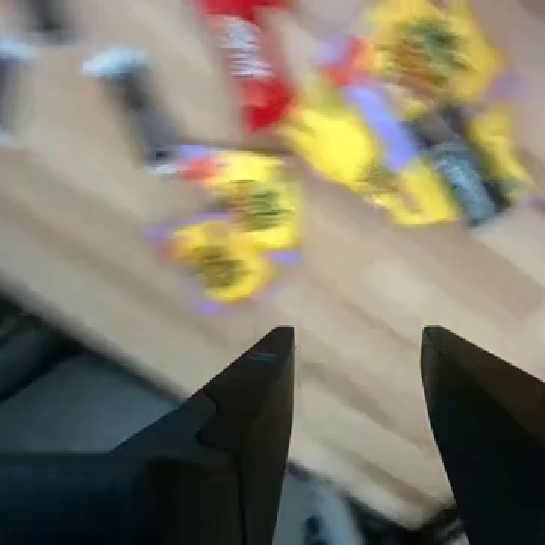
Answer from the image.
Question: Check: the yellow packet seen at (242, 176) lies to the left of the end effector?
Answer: Yes.

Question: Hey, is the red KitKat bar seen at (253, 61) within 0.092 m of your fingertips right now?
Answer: No.

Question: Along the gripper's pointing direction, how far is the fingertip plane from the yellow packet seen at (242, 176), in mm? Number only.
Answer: 212

